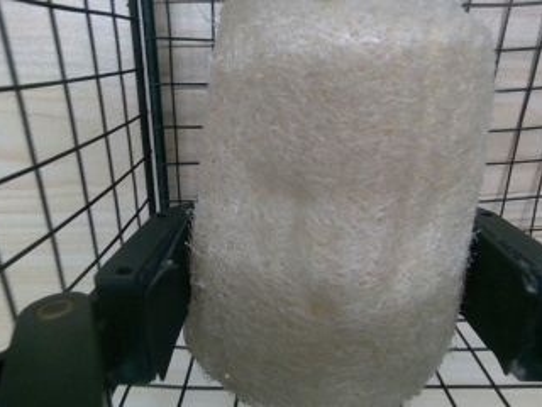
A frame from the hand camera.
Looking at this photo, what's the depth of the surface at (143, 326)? 2.6 inches
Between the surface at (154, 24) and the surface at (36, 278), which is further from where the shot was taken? the surface at (36, 278)
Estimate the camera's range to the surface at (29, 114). 4.9 inches
